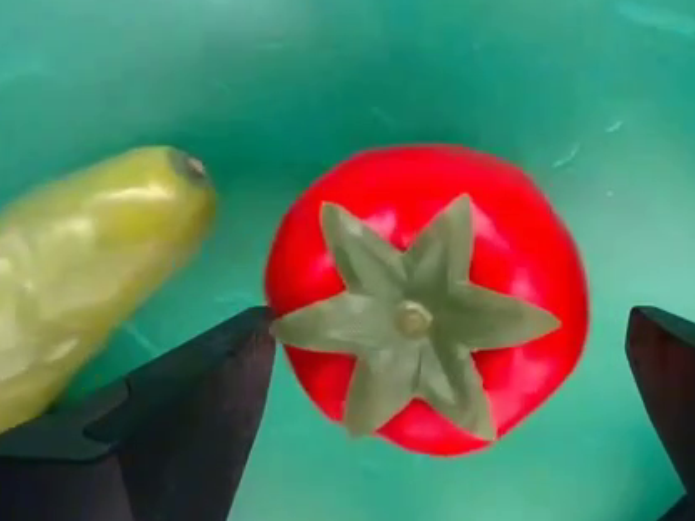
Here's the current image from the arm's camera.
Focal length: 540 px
Looking through the camera, the green cucumber at 32,308 is about 13.2 cm away.
The distance separating the point at 177,498 and the red tomato at 425,323 is roughly 4.5 cm.
The red tomato at 425,323 lies at roughly 9.3 cm from the camera.
Comparing the point at 214,69 and the point at 211,478, the more distant object is the point at 214,69.
